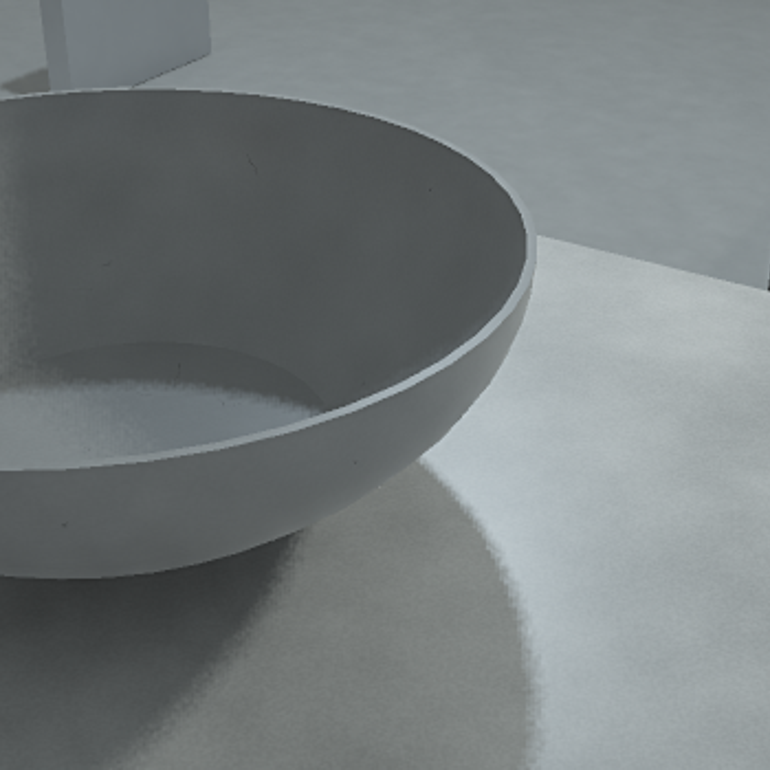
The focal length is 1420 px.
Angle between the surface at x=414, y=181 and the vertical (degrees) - 17°
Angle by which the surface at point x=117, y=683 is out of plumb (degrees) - 90°
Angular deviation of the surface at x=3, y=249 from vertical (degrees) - 46°
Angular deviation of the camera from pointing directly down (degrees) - 59°
